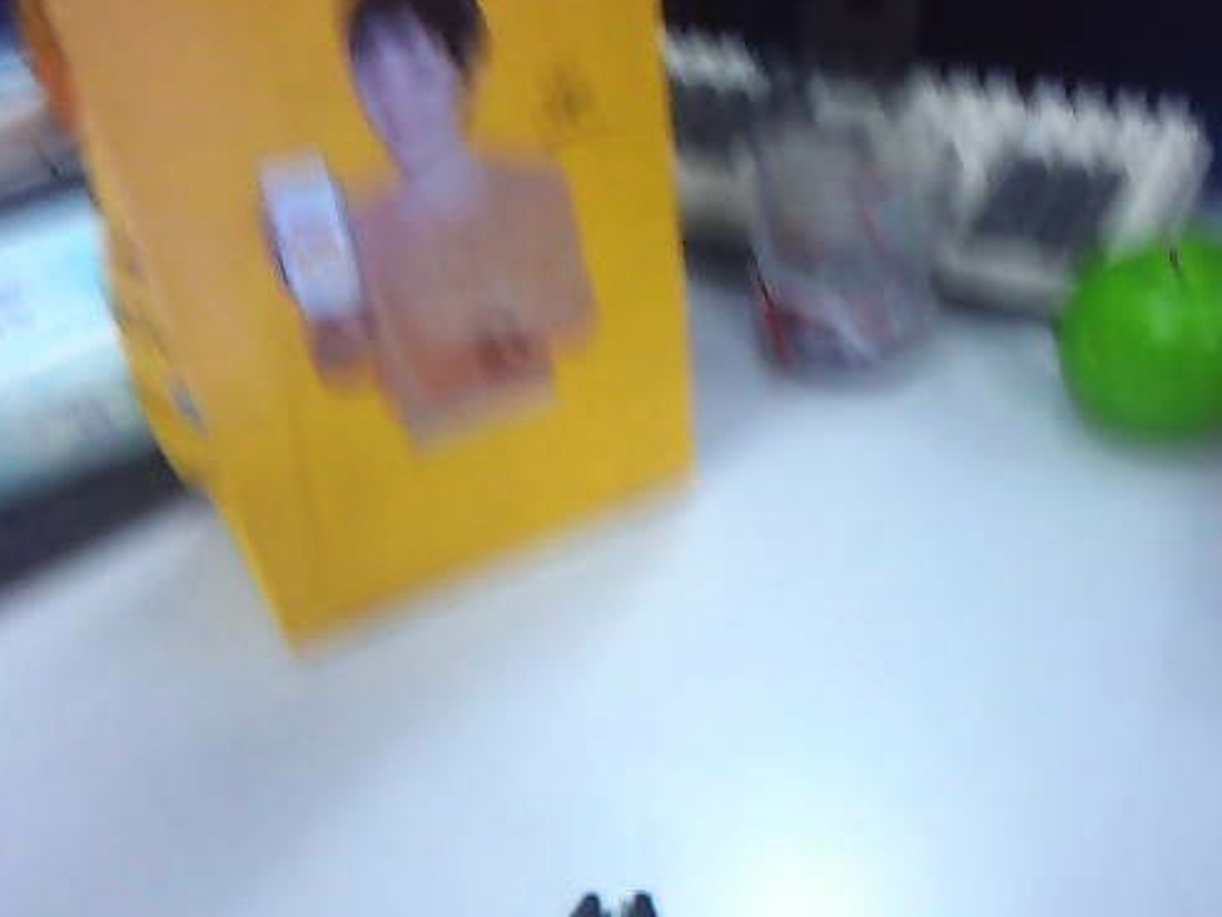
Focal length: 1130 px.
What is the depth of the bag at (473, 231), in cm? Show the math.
Actual size ~ 15.4 cm
Endpoints: (111, 263), (673, 214)
Size in the image = sqrt((673 - 111)**2 + (263 - 214)**2) = 564 px
Depth = focal length * actual size / size in the image = 1130 * 15.4 / 564 = 30.9 cm
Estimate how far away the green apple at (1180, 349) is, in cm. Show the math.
Actual size ~ 7.1 cm
Endpoints: (1155, 242), (1200, 433)
Size in the image = sqrt((1200 - 1155)**2 + (433 - 242)**2) = 196 px
Depth = focal length * actual size / size in the image = 1130 * 7.1 / 196 = 40.9 cm
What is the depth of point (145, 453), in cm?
39.4
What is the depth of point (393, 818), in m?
0.305
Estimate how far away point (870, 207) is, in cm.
42.7
